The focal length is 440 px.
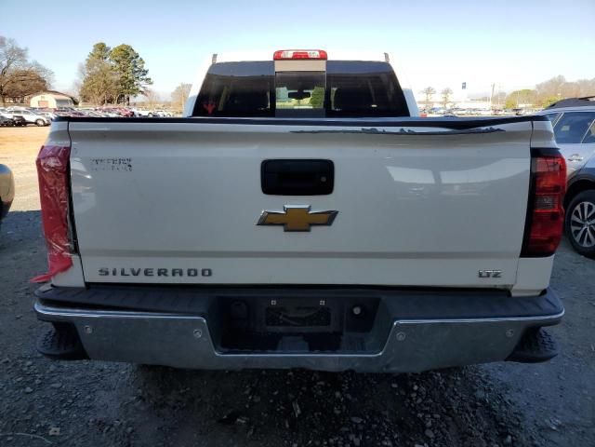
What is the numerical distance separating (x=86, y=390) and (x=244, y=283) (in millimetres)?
1603

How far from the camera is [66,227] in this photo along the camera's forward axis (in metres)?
2.00

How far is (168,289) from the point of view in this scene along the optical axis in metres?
2.10

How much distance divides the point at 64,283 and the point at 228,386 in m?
1.33

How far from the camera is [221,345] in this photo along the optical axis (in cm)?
206

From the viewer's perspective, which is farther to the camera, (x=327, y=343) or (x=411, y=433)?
(x=411, y=433)

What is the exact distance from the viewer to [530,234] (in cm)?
200

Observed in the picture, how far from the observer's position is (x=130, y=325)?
1.98 m

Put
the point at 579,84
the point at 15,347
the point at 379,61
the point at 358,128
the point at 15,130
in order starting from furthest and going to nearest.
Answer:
the point at 579,84 → the point at 15,130 → the point at 379,61 → the point at 15,347 → the point at 358,128

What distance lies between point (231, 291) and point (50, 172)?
0.96 metres

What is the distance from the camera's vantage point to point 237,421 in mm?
2588

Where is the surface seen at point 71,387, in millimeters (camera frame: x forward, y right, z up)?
(2908, -1499, -1087)

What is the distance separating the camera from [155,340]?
6.58ft

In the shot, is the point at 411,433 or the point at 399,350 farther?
the point at 411,433

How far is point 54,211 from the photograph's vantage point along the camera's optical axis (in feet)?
6.50

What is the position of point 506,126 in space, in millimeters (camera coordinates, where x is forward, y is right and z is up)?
(1928, 916, 426)

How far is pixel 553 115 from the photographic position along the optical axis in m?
6.75

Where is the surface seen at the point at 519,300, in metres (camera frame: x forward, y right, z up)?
(2.06, 1.04, -0.36)

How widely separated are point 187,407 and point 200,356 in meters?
0.92

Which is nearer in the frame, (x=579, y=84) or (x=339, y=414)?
(x=339, y=414)

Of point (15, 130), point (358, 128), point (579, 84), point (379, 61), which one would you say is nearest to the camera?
point (358, 128)

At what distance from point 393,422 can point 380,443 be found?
214 mm

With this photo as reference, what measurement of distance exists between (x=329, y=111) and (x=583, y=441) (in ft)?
10.8
